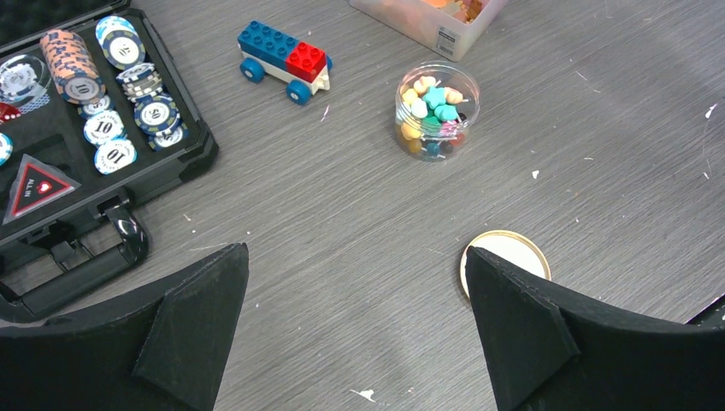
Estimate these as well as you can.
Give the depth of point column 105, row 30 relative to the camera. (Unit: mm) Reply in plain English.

Along the camera's viewing axis, point column 105, row 30 is 391 mm out.

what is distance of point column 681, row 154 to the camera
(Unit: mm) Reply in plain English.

From the viewpoint of this photo, point column 681, row 154 is 405 mm away.

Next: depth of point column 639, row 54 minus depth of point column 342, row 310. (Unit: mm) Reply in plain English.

The difference in camera distance, point column 639, row 54 minus point column 342, row 310, is 108 mm.

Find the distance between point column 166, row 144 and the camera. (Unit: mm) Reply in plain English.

The camera sees point column 166, row 144 at a depth of 361 mm.

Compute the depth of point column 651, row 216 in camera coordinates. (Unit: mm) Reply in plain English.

Looking through the camera, point column 651, row 216 is about 379 mm away.

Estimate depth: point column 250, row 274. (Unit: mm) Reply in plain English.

From the lens, point column 250, row 274 is about 358 mm away.

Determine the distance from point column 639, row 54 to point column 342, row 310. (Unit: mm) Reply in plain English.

The estimated distance from point column 342, row 310 to point column 639, row 54 is 476 mm.

